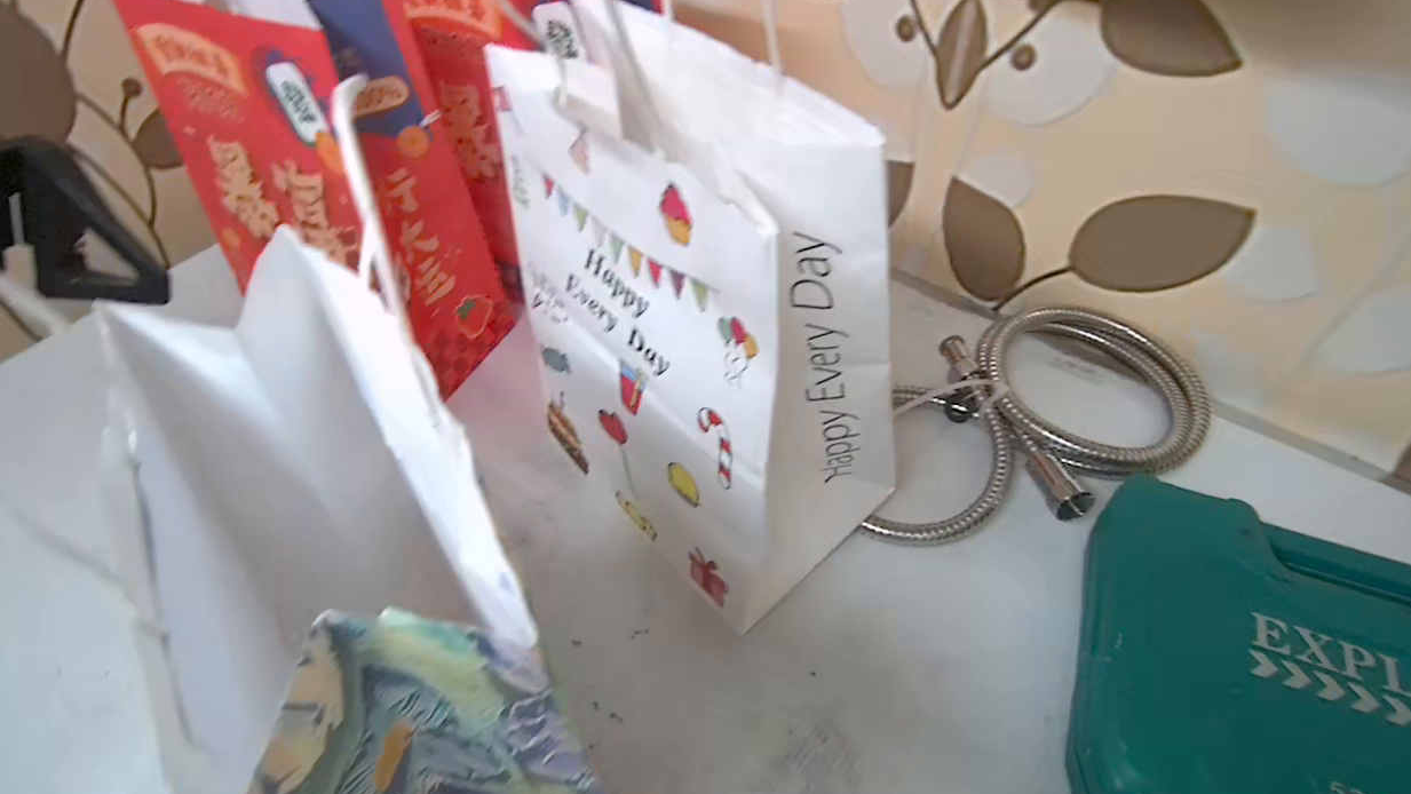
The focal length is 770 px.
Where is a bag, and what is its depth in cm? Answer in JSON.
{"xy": [699, 183], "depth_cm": 28.4}
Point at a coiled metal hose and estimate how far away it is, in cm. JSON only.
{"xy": [1043, 445], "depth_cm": 50.9}
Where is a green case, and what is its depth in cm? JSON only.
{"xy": [1378, 741], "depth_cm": 34.3}
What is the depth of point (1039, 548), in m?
0.473
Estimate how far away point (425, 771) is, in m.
0.217
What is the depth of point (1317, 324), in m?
0.522
